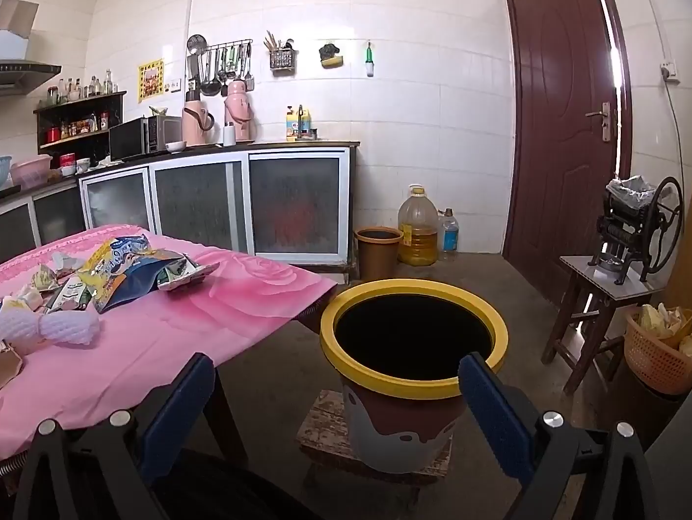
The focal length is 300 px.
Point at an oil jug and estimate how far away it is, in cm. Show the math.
Position in the image: (417, 229)
Endpoints: (398, 225), (440, 225)
Apparent size = 440 - 398 = 42 px
Physical size ≈ 27.3 cm
Distance = focal length · physical size / apparent size = 300 · 27.3 / 42 = 195.0 cm
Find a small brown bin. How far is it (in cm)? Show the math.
Position in the image: (377, 249)
Endpoints: (357, 255), (397, 251)
Apparent size = √((397 - 357)² + (255 - 251)²) = 40 px
Physical size ≈ 21.6 cm
Distance = focal length · physical size / apparent size = 300 · 21.6 / 40 = 162.0 cm
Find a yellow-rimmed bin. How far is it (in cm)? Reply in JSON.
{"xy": [412, 337], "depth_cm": 54.4}
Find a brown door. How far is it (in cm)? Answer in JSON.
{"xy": [564, 121], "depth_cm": 113.9}
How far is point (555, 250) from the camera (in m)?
1.36
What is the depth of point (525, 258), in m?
1.72
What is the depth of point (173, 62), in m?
1.59
